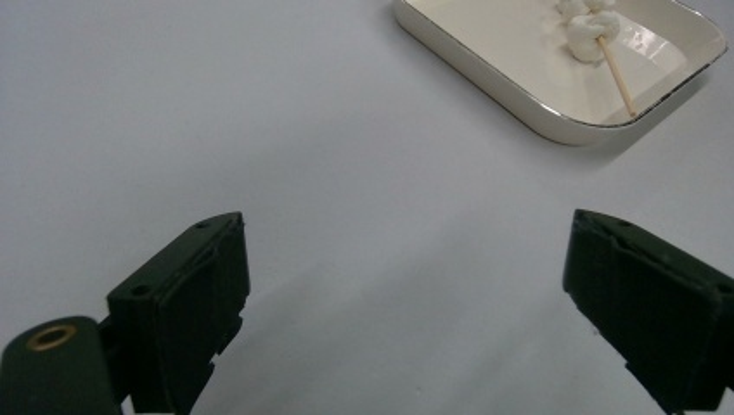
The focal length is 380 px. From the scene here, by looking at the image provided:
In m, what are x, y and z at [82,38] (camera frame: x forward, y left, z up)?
(0.181, 0.138, 0.082)

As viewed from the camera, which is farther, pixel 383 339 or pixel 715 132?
pixel 715 132

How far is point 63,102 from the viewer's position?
0.516 ft

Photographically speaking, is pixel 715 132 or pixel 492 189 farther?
pixel 715 132

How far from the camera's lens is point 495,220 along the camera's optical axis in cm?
14.6

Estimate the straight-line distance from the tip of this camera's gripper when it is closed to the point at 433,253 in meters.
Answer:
0.028

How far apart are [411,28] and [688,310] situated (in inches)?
7.13

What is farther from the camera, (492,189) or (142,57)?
(142,57)

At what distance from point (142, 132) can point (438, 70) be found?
141mm

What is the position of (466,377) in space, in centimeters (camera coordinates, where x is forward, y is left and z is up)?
(11.3, -3.0, -5.2)

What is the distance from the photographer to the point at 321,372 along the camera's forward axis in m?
0.110

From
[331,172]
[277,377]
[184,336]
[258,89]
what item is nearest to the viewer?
[184,336]

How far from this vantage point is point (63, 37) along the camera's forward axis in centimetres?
18.0

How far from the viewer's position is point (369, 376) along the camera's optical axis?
11.1 centimetres

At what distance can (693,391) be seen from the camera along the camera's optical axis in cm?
6.2

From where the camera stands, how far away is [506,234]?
0.470 ft

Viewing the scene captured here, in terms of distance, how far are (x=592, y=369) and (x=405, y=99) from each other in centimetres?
13.1

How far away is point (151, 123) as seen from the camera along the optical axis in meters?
0.156

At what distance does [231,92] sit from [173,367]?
13.8 centimetres

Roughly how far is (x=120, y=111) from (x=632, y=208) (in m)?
0.220

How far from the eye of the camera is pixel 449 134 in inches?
6.68

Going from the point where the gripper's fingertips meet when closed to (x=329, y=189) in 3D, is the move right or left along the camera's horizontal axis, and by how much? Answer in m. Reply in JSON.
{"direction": "left", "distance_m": 0.024}

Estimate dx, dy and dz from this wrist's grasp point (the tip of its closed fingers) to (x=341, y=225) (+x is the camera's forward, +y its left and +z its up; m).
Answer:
(0.025, 0.019, 0.001)

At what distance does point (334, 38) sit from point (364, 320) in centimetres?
15.1

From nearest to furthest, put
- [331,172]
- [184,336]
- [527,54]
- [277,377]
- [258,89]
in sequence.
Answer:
1. [184,336]
2. [277,377]
3. [331,172]
4. [258,89]
5. [527,54]

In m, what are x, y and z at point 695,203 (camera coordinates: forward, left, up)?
(0.161, -0.142, 0.002)

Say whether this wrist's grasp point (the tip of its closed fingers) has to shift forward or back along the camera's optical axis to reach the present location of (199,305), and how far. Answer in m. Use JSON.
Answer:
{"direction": "back", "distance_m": 0.044}
